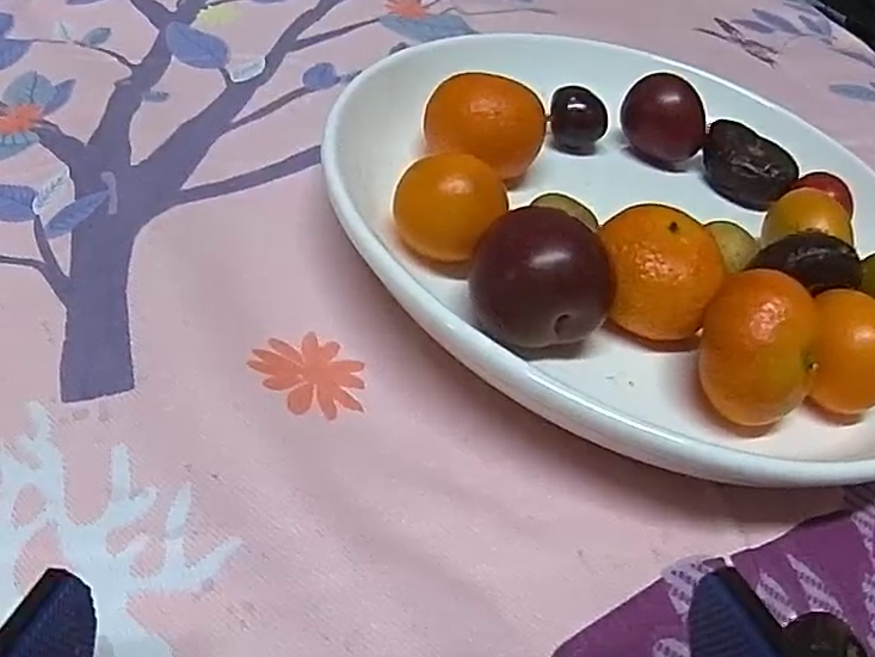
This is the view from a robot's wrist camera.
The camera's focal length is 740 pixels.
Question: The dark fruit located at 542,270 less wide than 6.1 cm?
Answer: yes

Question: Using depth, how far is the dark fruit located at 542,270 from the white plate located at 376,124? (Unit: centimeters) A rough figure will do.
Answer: 11

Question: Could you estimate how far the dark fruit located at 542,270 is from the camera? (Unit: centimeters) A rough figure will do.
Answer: 19

